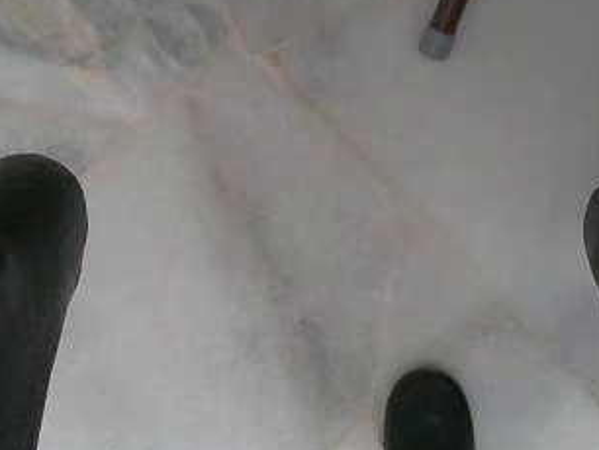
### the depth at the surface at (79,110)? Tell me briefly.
Looks like 65.9 centimetres.

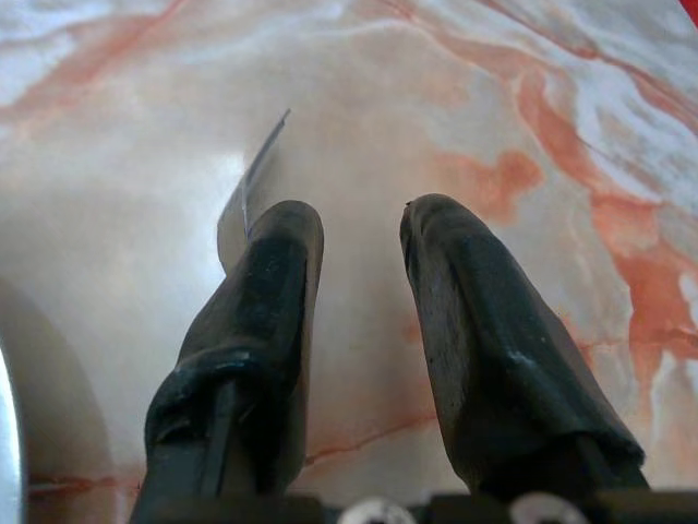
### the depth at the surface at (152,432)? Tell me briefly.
Looks like 6.7 centimetres.

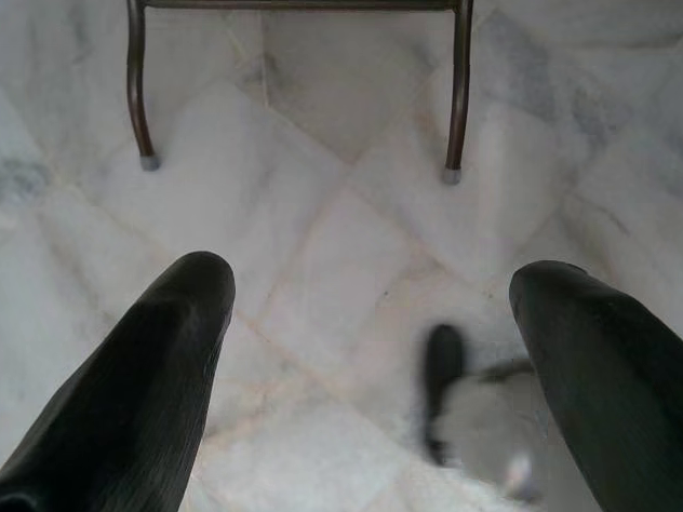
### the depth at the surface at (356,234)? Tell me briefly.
Looks like 65.4 centimetres.

